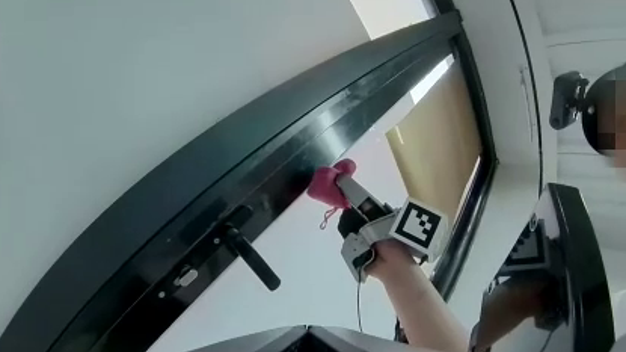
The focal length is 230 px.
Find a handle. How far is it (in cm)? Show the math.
Location: (246, 254)
Edge pixels: (226, 232), (280, 285)
Apparent span = √((280 - 226)² + (285 - 232)²) = 76 px
True span ≈ 11.4 cm
Distance = focal length × true span / apparent span = 230 × 11.4 / 76 = 34.5 cm
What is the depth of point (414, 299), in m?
0.309
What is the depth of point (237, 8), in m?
0.356
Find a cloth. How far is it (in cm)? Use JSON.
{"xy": [329, 183], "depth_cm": 38.7}
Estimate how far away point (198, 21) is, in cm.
31.6
